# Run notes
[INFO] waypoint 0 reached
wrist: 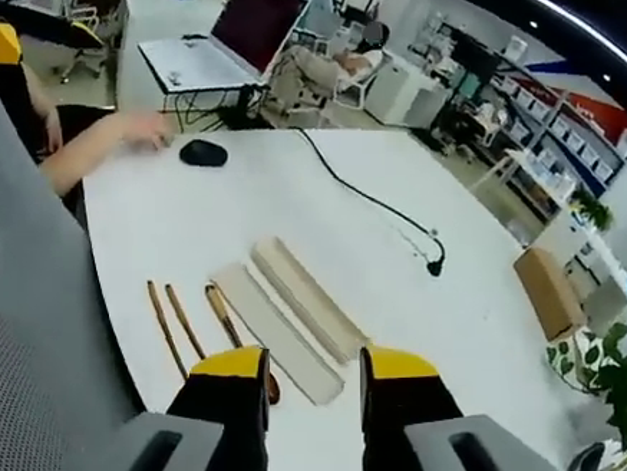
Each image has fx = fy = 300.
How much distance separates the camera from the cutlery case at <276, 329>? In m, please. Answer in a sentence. Looking through the camera, the cutlery case at <276, 329> is about 0.41 m away.
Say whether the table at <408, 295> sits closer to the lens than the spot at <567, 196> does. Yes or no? Yes
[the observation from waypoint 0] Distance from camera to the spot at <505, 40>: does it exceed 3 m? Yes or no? Yes
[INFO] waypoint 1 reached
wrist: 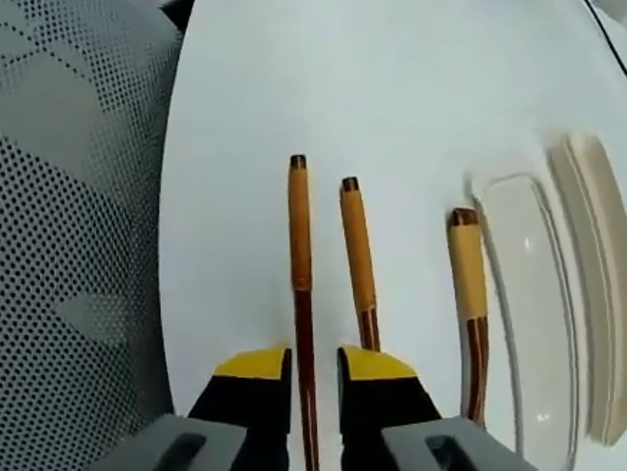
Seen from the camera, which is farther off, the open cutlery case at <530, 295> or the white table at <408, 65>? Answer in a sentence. Of the two, the open cutlery case at <530, 295> and the white table at <408, 65>, the farther is the white table.
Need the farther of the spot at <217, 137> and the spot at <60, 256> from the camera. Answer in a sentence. Between the spot at <217, 137> and the spot at <60, 256>, the more distant from the lens is the spot at <217, 137>.
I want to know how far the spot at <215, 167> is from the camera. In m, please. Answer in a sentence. The spot at <215, 167> is at a depth of 0.14 m.
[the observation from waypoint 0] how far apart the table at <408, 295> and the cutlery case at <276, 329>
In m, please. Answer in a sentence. Measured in 3D, the distance from the table at <408, 295> to the cutlery case at <276, 329> is 0.28 m.
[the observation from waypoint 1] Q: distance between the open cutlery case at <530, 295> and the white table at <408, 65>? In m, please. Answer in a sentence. The open cutlery case at <530, 295> and the white table at <408, 65> sit about 0.16 m from each other.
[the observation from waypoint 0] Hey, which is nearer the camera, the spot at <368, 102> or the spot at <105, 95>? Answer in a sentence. In the depth comparison of the spot at <368, 102> and the spot at <105, 95>, the closer one is the spot at <105, 95>.
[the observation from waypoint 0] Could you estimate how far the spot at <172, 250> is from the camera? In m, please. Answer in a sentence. Along the camera's viewing axis, the spot at <172, 250> is 0.42 m out.
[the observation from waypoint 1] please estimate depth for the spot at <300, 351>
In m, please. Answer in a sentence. The camera sees the spot at <300, 351> at a depth of 0.13 m.
